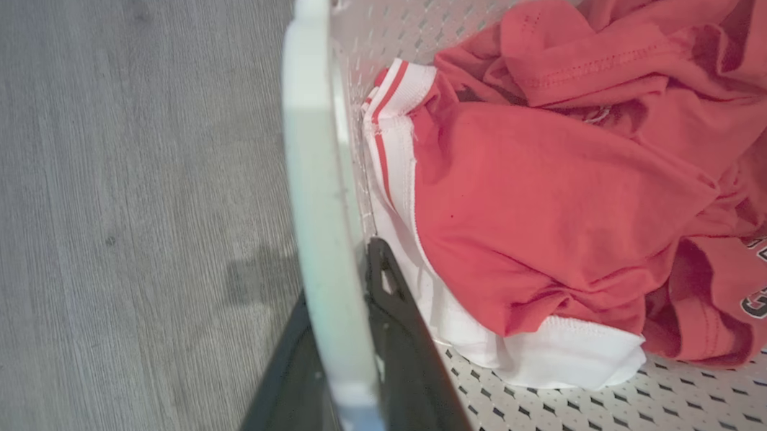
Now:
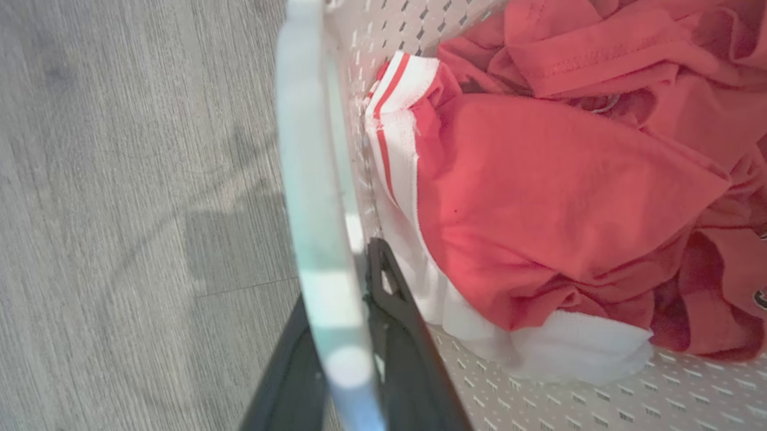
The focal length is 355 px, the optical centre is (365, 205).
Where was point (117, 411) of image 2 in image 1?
[153, 223]
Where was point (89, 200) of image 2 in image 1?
[152, 87]
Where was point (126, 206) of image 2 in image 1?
[175, 91]
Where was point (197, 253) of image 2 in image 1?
[215, 118]
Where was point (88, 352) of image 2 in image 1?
[139, 182]
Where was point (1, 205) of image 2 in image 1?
[96, 90]
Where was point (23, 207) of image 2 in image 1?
[110, 92]
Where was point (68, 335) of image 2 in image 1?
[128, 171]
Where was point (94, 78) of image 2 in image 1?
[163, 20]
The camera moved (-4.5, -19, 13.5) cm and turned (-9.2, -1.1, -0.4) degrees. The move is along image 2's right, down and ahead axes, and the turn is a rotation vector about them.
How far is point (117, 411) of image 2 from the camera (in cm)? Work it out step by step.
Same point in image 1: (153, 223)
Lens distortion: too large to triangulate
Depth by eye ≈ 24.3 cm
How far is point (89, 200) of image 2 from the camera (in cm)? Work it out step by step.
Same point in image 1: (152, 87)
Lens distortion: small
Without the rotation = (152, 87) rotated by (9.2, 1.1, 0.4) degrees = (148, 20)
Shift in y = 20 − 200 = -180 px
Pixels from centre = 20 − 205 = -185 px
Depth = (focal length × move down − pixels from centre × move ahead) / shift = (355 × (-19) − (-185) × 13.5) / (-180) = (-6745 − (-2497.5)) / (-180) = -4247.5 / (-180) = 23.6 cm
